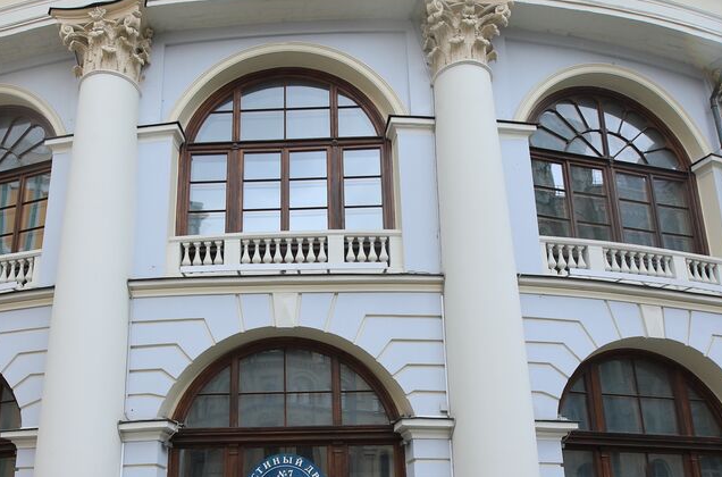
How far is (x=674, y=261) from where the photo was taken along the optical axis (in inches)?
578

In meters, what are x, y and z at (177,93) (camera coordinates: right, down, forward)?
(-3.50, -2.68, 14.50)

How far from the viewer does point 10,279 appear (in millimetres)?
13223

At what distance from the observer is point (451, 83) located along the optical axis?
1391 centimetres

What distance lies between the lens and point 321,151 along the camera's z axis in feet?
47.2

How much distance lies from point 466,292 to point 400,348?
137cm

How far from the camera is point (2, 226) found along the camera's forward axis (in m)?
14.4

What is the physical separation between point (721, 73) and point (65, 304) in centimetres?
1374

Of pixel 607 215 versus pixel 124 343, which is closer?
pixel 124 343

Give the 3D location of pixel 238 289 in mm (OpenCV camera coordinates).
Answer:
(-2057, 861, 12466)

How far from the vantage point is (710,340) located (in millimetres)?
13984

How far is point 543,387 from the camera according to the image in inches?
490

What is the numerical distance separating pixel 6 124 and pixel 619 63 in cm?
1253

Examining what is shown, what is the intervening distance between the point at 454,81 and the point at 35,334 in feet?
27.9

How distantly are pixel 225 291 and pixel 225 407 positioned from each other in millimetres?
1944

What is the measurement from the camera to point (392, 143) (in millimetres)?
14261

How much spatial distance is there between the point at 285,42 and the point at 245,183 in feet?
9.46

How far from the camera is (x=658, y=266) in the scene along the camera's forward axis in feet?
48.1

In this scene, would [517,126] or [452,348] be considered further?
[517,126]

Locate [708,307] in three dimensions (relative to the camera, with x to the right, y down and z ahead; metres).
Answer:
(6.17, 1.31, 14.22)

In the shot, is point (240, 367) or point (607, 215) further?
point (607, 215)
